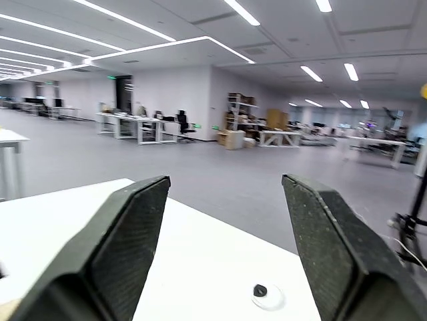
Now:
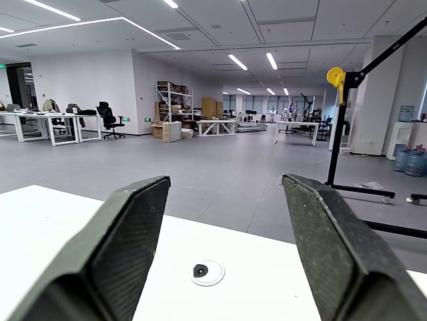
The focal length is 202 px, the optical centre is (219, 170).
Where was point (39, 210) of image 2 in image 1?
hidden
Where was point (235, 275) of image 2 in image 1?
[296, 306]
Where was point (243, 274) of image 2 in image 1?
[305, 307]
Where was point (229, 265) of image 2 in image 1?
[290, 293]
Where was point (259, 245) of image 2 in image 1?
hidden
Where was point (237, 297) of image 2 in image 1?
out of view
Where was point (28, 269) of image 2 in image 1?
hidden
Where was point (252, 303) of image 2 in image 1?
out of view
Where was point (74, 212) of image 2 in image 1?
hidden
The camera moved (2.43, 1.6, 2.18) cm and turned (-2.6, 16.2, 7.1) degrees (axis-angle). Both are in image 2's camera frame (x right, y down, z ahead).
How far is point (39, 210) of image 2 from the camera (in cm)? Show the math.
In image 1: hidden, so can't triangulate
Depth by eye ~ 52.0 cm
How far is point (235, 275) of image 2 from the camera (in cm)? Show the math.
In image 1: (296, 306)
Lens distortion: small
Without the rotation = (296, 306) rotated by (2.6, -16.2, -7.1) degrees = (248, 278)
Parallax in x = 248 - 235 = 13 px
Pixels from centre = 248 - 219 = 29 px
Depth = (focal length * move right - pixels from centre * move ahead) / parallax = (202 * 2.43 - 29 * 2.18) / 13 = (490.86 - 63.22) / 13 = 427.64 / 13 = 32.9 cm
